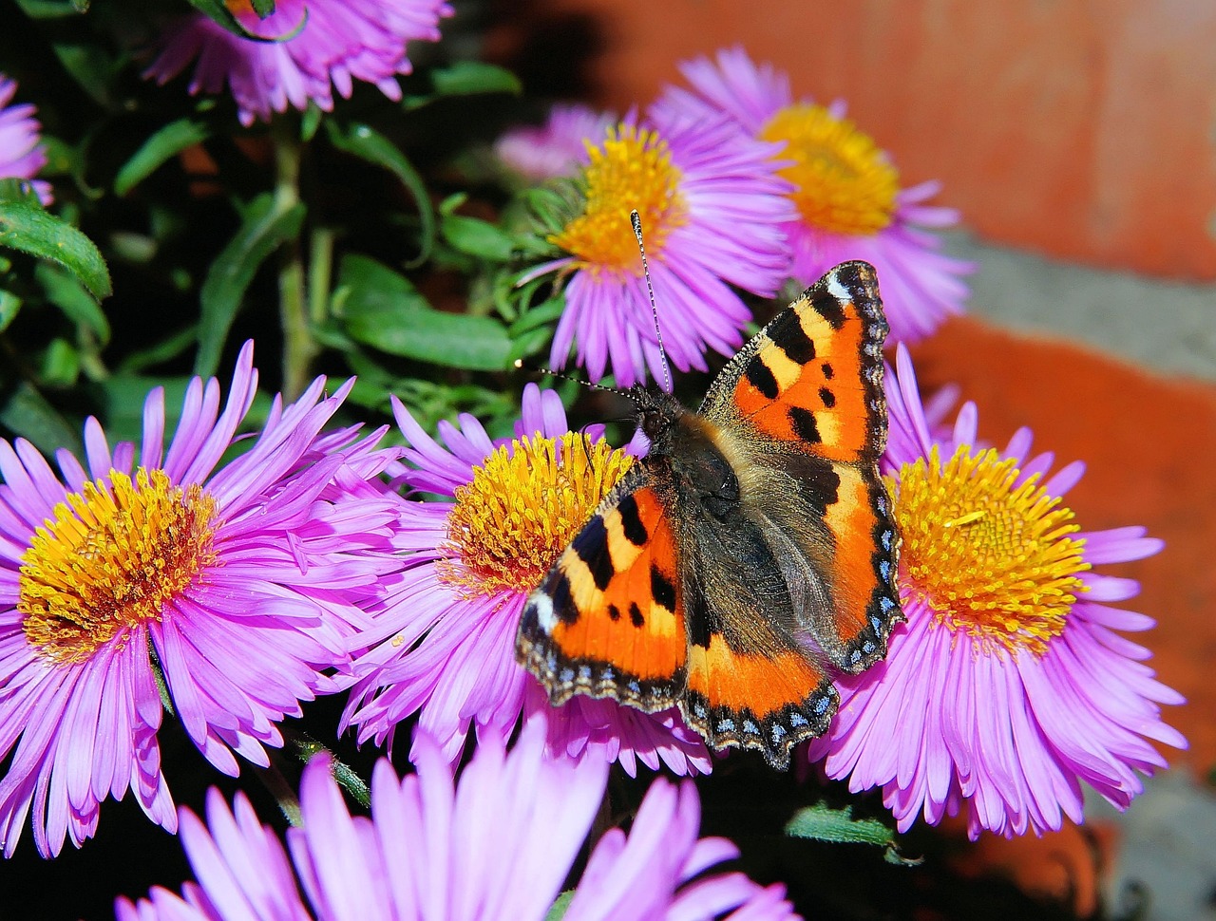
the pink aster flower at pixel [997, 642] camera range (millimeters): 163
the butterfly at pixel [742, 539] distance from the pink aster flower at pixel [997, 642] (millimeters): 27
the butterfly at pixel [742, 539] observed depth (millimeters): 158
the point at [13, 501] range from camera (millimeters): 159
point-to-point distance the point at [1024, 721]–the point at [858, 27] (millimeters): 121
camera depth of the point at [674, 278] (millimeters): 177
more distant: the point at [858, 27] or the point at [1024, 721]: point at [858, 27]
